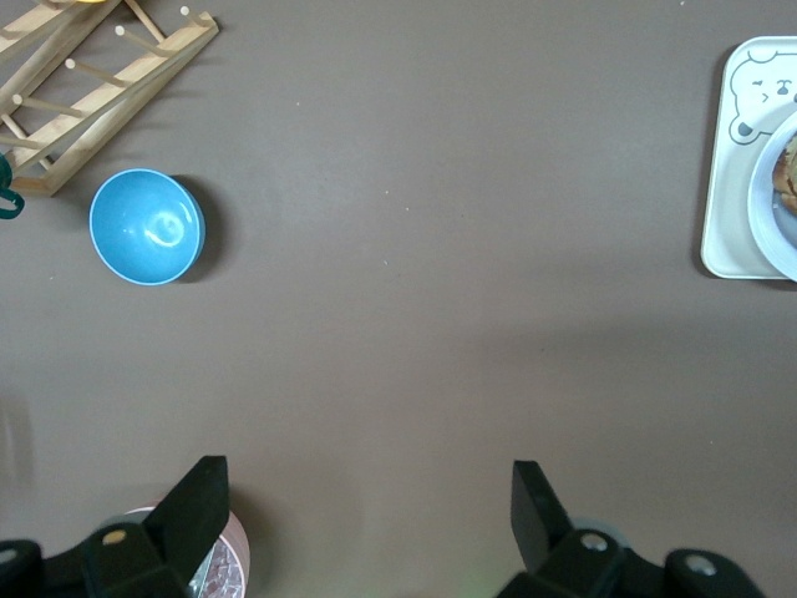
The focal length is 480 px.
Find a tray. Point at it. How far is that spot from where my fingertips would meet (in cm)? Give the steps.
Where the fingertips would meet: pixel (372, 487), depth: about 16.4 cm
Tray: pixel (735, 187), depth: about 56.5 cm
Ahead = object depth - fingertip depth = 56.5 - 16.4 = 40.1 cm
Right of the fingertips: about 40.4 cm
Down from the fingertips: about -20.0 cm
Total distance = sqrt(ahead^2 + right^2 + down^2) = sqrt(40.1^2 + 40.4^2 + (-20.0)^2) = 60.3 cm
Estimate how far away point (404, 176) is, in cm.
58.5
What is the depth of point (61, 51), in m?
0.568
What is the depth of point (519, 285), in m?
0.600
